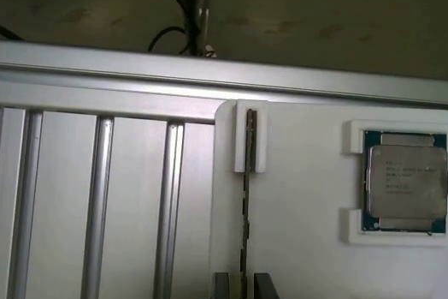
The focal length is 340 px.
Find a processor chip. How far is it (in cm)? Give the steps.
Position in the image: (407, 164)
Endpoints: (404, 231), (407, 134)
Size in the image = √((407 − 404)² + (231 − 134)²) = 97 px
Real size ≈ 5.0 cm
Depth = focal length × real size ÷ size in the image = 340 × 5.0 ÷ 97 = 17.5 cm
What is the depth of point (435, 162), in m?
0.174
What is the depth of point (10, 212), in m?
0.183
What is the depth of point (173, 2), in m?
1.075
